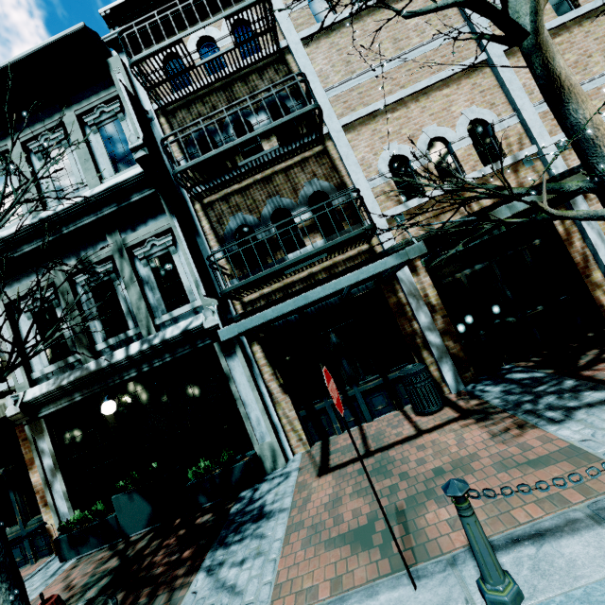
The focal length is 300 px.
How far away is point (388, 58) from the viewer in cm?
730

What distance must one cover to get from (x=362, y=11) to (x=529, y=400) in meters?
9.35

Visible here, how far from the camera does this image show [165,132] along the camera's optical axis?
7.67 meters

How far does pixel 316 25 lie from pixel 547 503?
1004cm

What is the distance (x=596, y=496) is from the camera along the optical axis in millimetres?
2779

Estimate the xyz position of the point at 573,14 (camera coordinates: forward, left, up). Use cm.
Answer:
(690, -618, 657)

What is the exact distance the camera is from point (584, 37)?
6.93 m

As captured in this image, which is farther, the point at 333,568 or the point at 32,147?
the point at 32,147

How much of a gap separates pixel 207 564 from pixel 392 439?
3478 millimetres

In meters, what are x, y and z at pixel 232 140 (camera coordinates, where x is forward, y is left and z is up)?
(7.48, 1.74, 4.01)

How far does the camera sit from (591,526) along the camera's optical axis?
2.50 metres

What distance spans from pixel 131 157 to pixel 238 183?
2.83 m

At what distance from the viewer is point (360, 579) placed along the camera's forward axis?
9.68 ft

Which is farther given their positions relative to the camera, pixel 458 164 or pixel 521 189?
pixel 458 164

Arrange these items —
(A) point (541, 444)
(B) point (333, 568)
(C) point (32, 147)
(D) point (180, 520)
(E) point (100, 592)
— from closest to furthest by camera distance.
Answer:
(B) point (333, 568) < (A) point (541, 444) < (E) point (100, 592) < (D) point (180, 520) < (C) point (32, 147)

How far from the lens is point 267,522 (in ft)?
15.0

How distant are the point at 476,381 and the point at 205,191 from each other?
765 cm

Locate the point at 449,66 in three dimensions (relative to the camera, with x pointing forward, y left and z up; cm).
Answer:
(715, -348, 558)

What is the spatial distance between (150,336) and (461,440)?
6.47 meters

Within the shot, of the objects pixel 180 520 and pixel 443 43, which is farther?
pixel 443 43

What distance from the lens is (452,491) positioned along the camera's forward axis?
231 cm

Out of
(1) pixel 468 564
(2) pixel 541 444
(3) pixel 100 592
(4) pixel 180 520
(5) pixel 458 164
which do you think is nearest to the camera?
(1) pixel 468 564

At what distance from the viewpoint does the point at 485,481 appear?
3.54 metres
